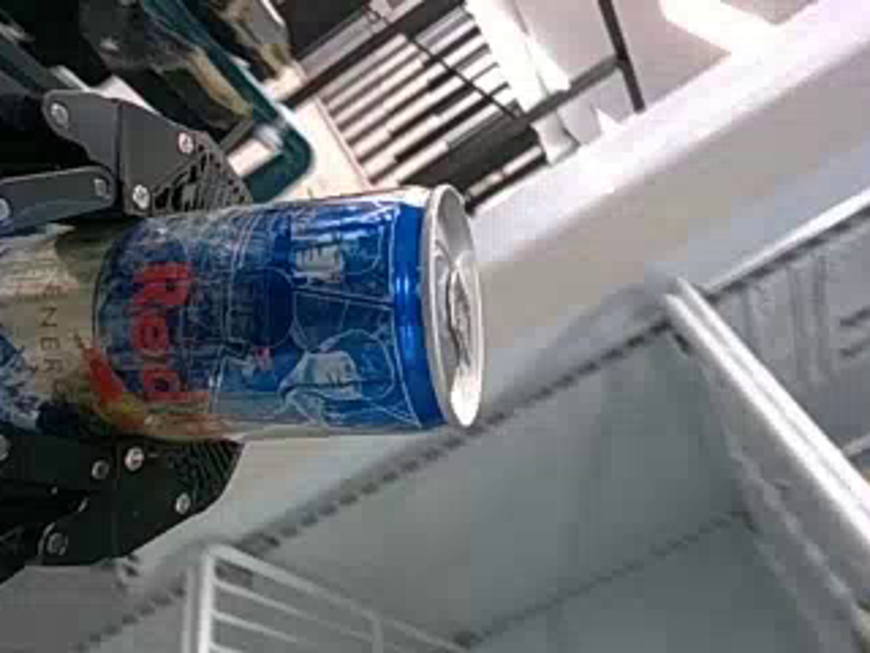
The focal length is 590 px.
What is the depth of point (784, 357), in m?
0.362
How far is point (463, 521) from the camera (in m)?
0.396
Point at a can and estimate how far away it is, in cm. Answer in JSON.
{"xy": [270, 319], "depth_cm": 11.2}
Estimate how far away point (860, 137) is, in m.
0.262
